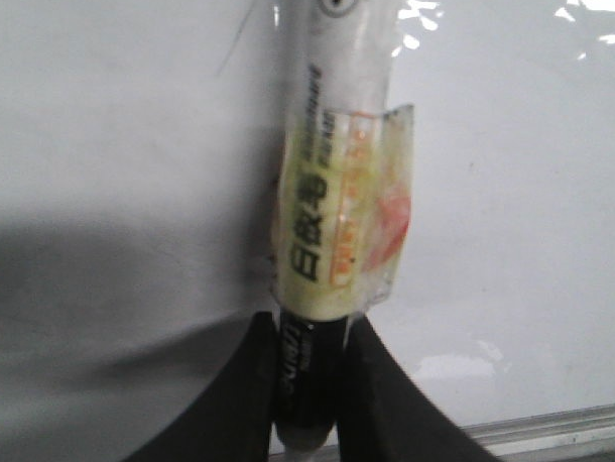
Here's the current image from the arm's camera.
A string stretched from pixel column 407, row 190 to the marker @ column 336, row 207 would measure three centimetres.
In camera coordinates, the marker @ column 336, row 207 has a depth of nine centimetres.
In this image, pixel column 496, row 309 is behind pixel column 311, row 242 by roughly six centimetres.
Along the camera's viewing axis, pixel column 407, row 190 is eleven centimetres out.
